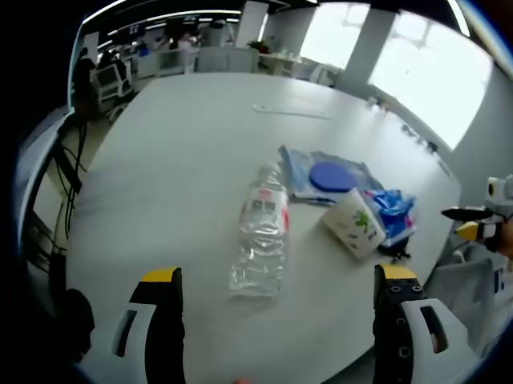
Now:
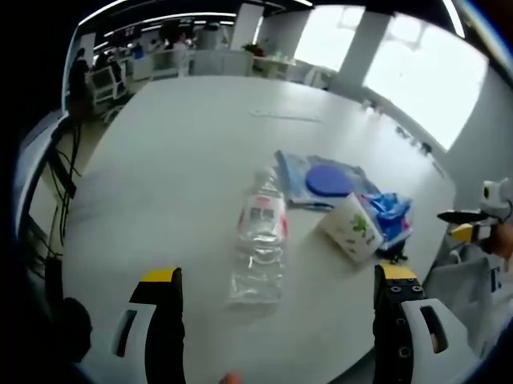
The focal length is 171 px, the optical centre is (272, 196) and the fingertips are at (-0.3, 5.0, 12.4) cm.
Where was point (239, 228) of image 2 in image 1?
[240, 220]
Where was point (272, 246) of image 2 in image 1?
[274, 239]
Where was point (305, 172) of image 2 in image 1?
[309, 167]
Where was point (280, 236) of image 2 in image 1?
[281, 229]
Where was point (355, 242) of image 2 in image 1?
[357, 237]
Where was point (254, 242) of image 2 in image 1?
[255, 234]
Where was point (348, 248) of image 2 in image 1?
[350, 243]
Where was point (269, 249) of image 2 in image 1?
[270, 241]
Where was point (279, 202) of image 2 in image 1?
[281, 195]
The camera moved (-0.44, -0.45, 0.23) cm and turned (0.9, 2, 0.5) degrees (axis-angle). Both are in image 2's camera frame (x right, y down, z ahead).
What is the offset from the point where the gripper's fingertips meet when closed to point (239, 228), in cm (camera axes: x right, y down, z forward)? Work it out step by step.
In image 1: (240, 220)
Lens distortion: small
Corrected for the turn = (240, 220) rotated by (-0.9, -2, -0.5) degrees = (234, 223)
Disparity in x = 234 - 239 = -5 px, too small to triangulate
Estimated depth ≈ 17.2 cm
Right of the camera ≈ -3.5 cm
Down from the camera ≈ 3.3 cm
From the fingertips = (right, down, depth) - fingertips = (-3.5, 3.3, 17.2) - (-0.3, 5.0, 12.4) = (-3.2, -1.7, 4.8) cm
Is that point where the fingertips would close? no
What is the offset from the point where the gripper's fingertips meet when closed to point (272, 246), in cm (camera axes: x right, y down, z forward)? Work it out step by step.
In image 1: (274, 239)
Lens distortion: small
Corrected for the turn = (274, 239) rotated by (-0.9, -2, -0.5) degrees = (268, 242)
Disparity in x = 268 - 272 = -4 px, too small to triangulate
Estimated depth ≈ 16.2 cm
Right of the camera ≈ 0.0 cm
Down from the camera ≈ 4.9 cm
From the fingertips = (right, down, depth) - fingertips = (0.0, 4.9, 16.2) - (-0.3, 5.0, 12.4) = (0.3, -0.1, 3.8) cm
Is that point where the fingertips would close? no
